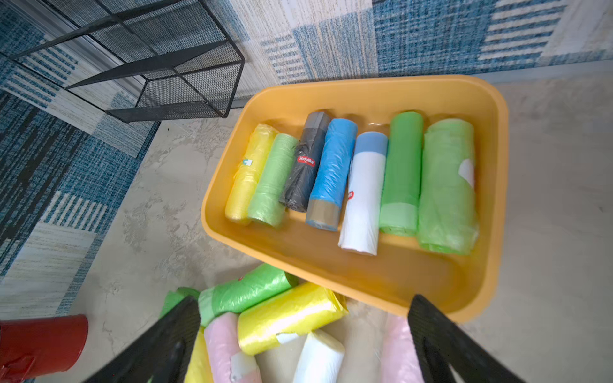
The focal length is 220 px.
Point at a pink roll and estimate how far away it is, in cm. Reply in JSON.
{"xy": [233, 364], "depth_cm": 25.4}
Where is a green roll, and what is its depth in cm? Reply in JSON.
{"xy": [448, 233], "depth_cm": 20.6}
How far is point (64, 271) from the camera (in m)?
0.523
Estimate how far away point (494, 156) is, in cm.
20.6
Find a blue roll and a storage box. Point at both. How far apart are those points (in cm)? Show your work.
Blue roll: pixel (326, 194), depth ≈ 28.2 cm
Storage box: pixel (456, 281), depth ≈ 22.5 cm
Offset in the image plane ≈ 15.4 cm
Depth offset = 28.2 − 22.5 = 5.7 cm
Straight-line distance = √(offset in the image plane² + depth offset²) = √(15.4² + 5.7²) = 16.4 cm
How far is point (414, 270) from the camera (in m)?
0.253
